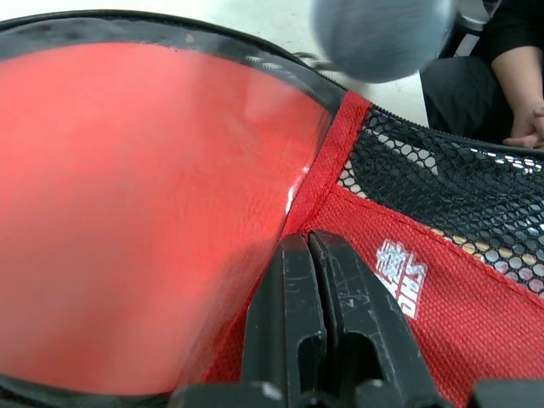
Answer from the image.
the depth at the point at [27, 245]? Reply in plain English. Approximately 95 mm.
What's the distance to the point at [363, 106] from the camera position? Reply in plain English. The point at [363, 106] sits about 139 mm away.
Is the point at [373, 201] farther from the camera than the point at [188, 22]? no
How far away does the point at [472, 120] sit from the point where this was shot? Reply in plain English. Maybe 689 mm.
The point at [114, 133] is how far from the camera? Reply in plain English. The point at [114, 133] sits about 120 mm away.
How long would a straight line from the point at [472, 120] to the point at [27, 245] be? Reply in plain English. My estimate is 789 mm.
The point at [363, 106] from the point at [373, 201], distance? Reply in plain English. Estimated: 43 mm.
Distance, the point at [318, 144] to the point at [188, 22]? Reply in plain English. Just about 84 mm.
